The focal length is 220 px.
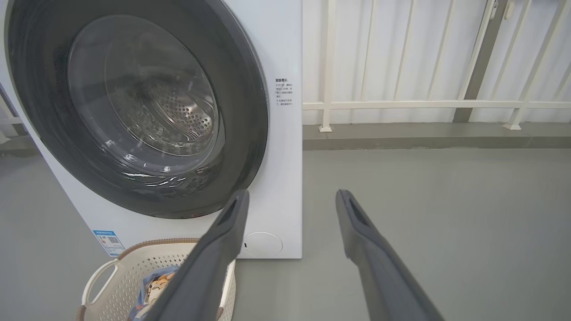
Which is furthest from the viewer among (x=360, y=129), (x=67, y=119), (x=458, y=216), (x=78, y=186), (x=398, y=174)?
(x=360, y=129)

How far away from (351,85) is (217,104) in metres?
0.979

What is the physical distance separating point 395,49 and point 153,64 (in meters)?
1.108

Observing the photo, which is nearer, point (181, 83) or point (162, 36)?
point (162, 36)

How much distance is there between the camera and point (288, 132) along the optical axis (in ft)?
1.344

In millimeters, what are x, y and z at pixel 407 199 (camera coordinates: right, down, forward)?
(454, 149, 809)

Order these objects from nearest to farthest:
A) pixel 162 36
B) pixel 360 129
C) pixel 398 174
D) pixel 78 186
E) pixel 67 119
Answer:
1. pixel 162 36
2. pixel 67 119
3. pixel 78 186
4. pixel 398 174
5. pixel 360 129

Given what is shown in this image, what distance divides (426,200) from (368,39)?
78.9cm

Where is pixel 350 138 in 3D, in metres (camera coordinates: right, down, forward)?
(0.344, -0.109, 1.153)

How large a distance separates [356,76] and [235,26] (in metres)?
0.997

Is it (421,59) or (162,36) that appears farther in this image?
(421,59)

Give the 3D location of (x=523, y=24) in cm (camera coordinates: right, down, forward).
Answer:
(107.6, -60.9, 91.3)

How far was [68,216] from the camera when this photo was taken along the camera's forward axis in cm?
81.1

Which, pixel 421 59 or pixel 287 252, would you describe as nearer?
pixel 287 252

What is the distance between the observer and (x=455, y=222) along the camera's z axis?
69.8 centimetres

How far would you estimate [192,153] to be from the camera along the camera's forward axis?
0.475 meters

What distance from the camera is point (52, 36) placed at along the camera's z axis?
33.5 centimetres

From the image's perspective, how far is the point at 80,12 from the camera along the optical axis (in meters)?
0.319

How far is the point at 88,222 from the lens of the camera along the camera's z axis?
21.68 inches

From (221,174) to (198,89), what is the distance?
0.543 feet

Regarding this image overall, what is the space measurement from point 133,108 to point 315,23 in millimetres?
922

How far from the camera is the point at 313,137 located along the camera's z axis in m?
1.164

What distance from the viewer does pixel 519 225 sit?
2.168 ft
